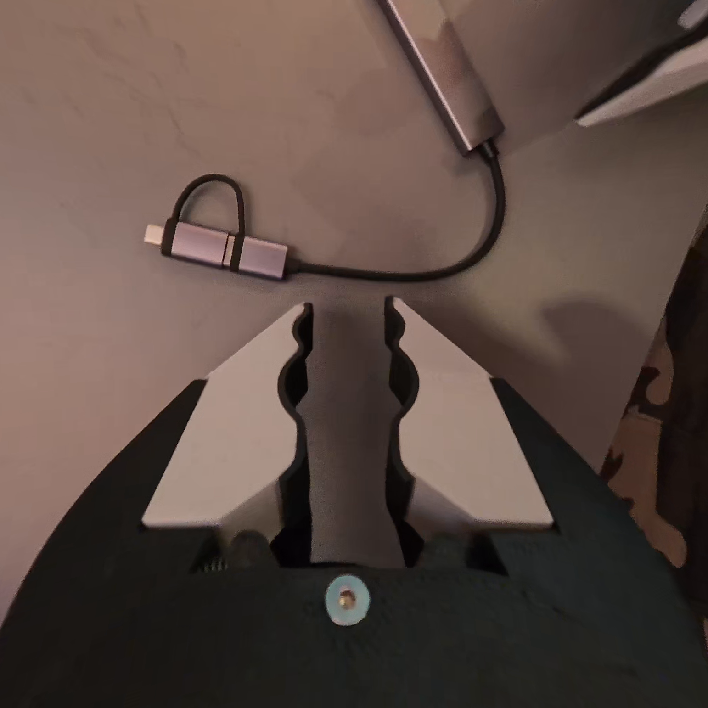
> Which is farther away in this picture, the surface at <321, 175> or the surface at <596, 382>?
The surface at <596, 382>
> Which is farther away in this picture, the surface at <54, 284> or the surface at <257, 401>?
The surface at <54, 284>
> Which is farther away in this picture, the surface at <474, 71> or the surface at <225, 435>?
The surface at <474, 71>
> Estimate the camera's range to the surface at <167, 53>. Measure in millimetres.
About 148 millimeters
> need distance the surface at <257, 401> to the surface at <225, 435>
Measure in millimetres.
About 11 millimeters
